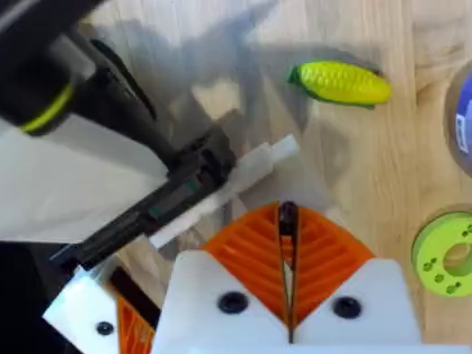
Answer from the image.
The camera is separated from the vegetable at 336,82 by 34.3 cm.
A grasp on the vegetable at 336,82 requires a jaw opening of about 3.4 cm.
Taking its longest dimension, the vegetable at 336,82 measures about 8.8 cm.
